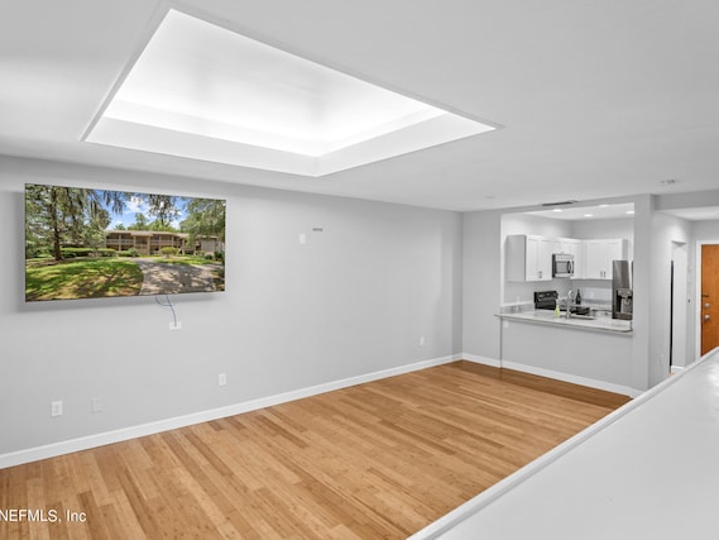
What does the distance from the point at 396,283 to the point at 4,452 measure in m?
4.47

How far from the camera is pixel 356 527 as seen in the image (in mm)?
2626

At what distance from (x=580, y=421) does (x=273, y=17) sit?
4551 millimetres

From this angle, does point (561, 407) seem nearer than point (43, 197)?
No

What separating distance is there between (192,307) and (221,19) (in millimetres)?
3248

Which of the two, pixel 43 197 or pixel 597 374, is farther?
pixel 597 374

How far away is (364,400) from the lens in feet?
16.4

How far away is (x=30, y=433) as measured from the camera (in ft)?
11.2

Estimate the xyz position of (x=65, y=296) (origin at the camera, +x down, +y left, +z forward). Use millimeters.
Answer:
(215, 2399, 3428)

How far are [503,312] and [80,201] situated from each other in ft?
18.6

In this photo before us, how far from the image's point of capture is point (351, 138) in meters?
3.93

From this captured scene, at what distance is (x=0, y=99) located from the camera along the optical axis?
2136 mm

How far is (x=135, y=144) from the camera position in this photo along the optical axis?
3.09m

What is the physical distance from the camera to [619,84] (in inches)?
77.8

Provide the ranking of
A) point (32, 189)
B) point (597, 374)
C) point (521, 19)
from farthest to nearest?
point (597, 374)
point (32, 189)
point (521, 19)

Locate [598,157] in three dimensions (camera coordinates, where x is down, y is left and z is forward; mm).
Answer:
(-871, -1846, 3340)

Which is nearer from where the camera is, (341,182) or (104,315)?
(104,315)

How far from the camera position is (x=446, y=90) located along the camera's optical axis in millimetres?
2053

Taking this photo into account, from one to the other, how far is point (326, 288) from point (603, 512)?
452cm

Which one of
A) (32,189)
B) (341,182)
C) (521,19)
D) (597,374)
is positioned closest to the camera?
(521,19)

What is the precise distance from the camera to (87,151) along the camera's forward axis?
313 cm

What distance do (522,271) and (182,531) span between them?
5597 millimetres

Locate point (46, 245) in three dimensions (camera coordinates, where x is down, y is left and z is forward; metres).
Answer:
(-0.19, 2.48, 3.33)
